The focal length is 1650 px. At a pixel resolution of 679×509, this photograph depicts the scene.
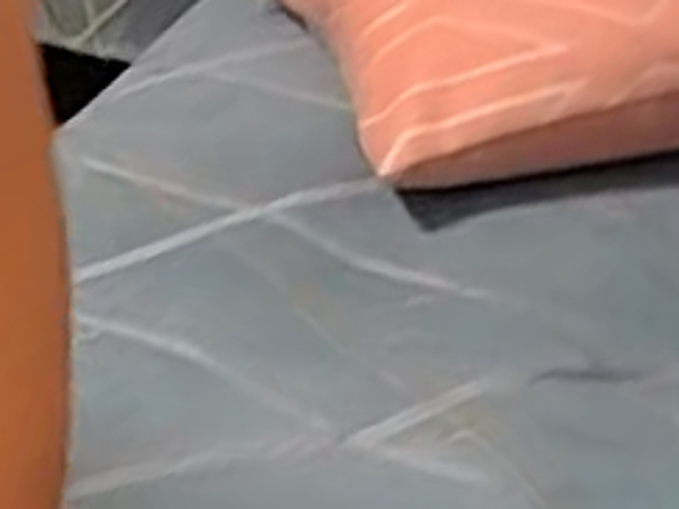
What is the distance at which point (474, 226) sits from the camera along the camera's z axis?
1064mm

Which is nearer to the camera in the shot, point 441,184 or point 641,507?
point 641,507

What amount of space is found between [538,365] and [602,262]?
0.12m

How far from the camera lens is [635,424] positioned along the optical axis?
2.960 feet

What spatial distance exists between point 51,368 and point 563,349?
0.60 m

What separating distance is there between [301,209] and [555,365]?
211 mm

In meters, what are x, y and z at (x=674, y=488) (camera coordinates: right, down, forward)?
(0.175, 0.122, 0.856)

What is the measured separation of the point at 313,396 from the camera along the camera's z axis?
92.0 cm

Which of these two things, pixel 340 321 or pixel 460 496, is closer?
pixel 460 496

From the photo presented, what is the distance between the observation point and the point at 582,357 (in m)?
0.94

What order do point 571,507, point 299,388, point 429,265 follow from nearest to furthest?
point 571,507
point 299,388
point 429,265

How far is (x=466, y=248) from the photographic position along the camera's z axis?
1.04m

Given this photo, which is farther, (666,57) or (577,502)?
(666,57)

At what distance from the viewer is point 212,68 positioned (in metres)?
1.39

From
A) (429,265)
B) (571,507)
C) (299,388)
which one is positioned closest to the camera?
(571,507)

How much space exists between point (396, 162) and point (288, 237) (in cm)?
8.3

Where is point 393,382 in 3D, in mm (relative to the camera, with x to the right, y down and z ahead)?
(31, 72, 927)

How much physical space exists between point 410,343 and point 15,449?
58.4 centimetres

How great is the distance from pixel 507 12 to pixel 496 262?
0.18 meters

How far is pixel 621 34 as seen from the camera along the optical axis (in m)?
1.02

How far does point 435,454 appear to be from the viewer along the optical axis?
0.87 metres

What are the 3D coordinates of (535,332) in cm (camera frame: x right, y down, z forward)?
(11.5, 4.6, 96.1)

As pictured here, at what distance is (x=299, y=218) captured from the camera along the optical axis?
41.71 inches
